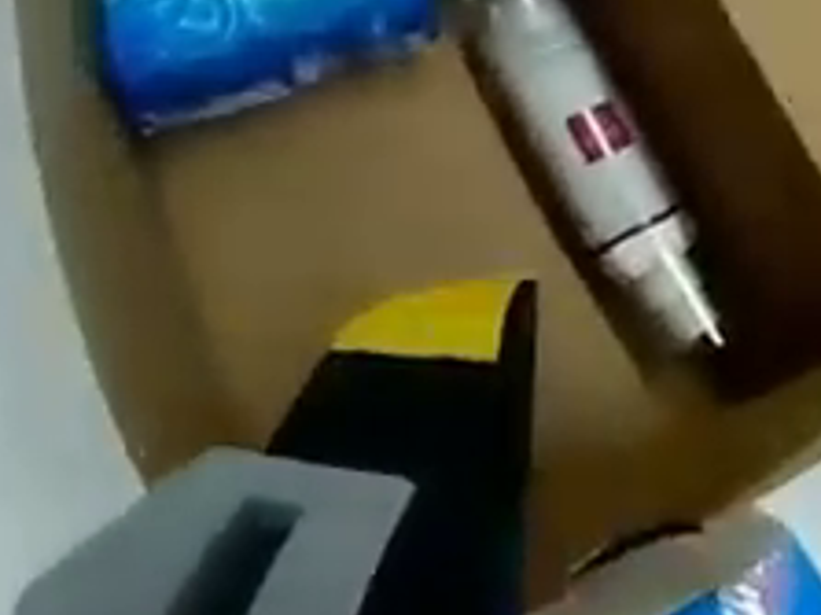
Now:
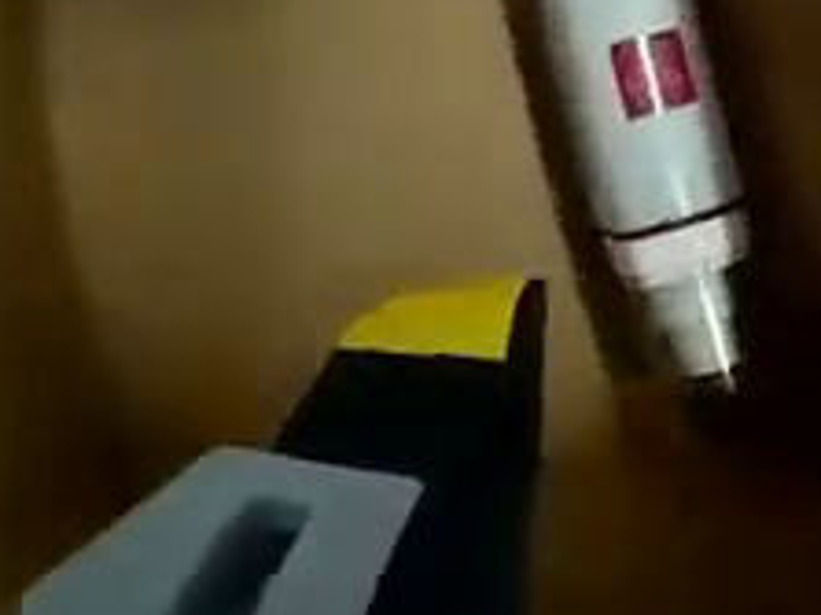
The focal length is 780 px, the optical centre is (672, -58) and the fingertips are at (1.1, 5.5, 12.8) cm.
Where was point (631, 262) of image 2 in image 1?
[617, 263]
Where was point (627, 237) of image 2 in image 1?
[608, 246]
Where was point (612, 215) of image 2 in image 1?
[594, 233]
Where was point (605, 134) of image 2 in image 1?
[576, 179]
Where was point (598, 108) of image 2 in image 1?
[567, 164]
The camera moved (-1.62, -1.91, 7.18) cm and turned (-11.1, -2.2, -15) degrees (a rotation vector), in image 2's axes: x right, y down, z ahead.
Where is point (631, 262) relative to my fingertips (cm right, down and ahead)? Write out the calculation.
In image 1: (617, 263)
Lens distortion: large, but it mostly cancels out here
Without the rotation = (617, 263) rotated by (11.1, 2.2, 15) degrees = (592, 79)
Parallax in y = 79 - 262 = -183 px
Pixels from centre = 79 - (-58) = 137 px
Depth = (focal length * move down - pixels from centre * move ahead) / parallax = (780 * (-1.91) - 137 * 7.18) / (-183) = (-1489.8 - 983.66) / (-183) = -2473.46 / (-183) = 13.5 cm
Right of the camera ≈ -0.8 cm
Down from the camera ≈ 5.9 cm
Offset = (right, down, depth) - fingertips = (-0.8, 5.9, 13.5) - (1.1, 5.5, 12.8) = (-1.9, 0.4, 0.7) cm
Between the fingers? maybe
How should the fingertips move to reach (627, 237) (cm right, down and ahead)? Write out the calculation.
In image 1: (608, 246)
Lens distortion: large, but it mostly cancels out here
Without the rotation = (608, 246) rotated by (11.1, 2.2, 15) degrees = (587, 62)
Parallax in y = 62 - 237 = -175 px
Pixels from centre = 62 - (-58) = 120 px
Depth = (focal length * move down - pixels from centre * move ahead) / parallax = (780 * (-1.91) - 120 * 7.18) / (-175) = (-1489.8 - 861.6) / (-175) = -2351.4 / (-175) = 13.4 cm
Right of the camera ≈ -0.8 cm
Down from the camera ≈ 5.3 cm
Offset = (right, down, depth) - fingertips = (-0.8, 5.3, 13.4) - (1.1, 5.5, 12.8) = (-1.9, -0.2, 0.6) cm
Between the fingers? maybe
